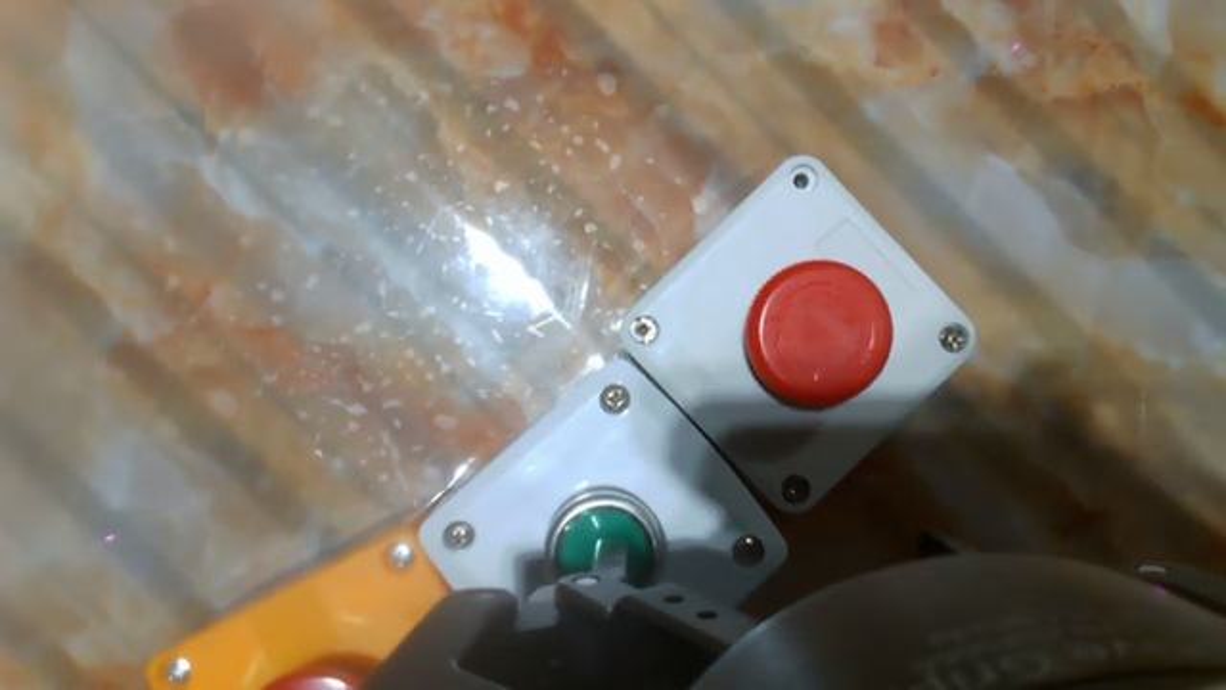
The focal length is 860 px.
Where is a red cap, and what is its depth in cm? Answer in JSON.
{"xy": [818, 328], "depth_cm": 20.5}
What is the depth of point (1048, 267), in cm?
30.4
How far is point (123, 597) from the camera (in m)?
0.287
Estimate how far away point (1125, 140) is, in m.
0.306
